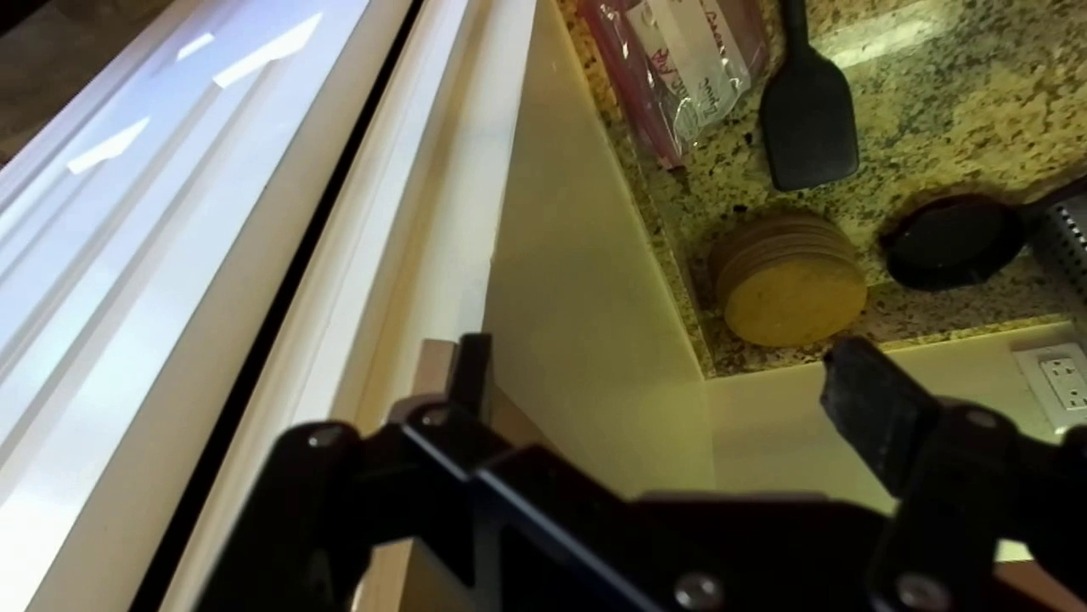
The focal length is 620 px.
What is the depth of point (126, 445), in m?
0.257
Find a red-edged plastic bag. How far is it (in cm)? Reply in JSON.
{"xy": [681, 45], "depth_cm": 56.8}
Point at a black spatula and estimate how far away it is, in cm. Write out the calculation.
Position in the image: (805, 113)
Opposite edges: (762, 98), (848, 87)
Size in the image = √((848 − 762)² + (98 − 87)²) = 87 px
Actual size ≈ 8.9 cm
Depth = focal length × actual size ÷ size in the image = 620 × 8.9 ÷ 87 = 63.4 cm
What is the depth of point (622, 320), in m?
0.531
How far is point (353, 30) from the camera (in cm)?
48.2
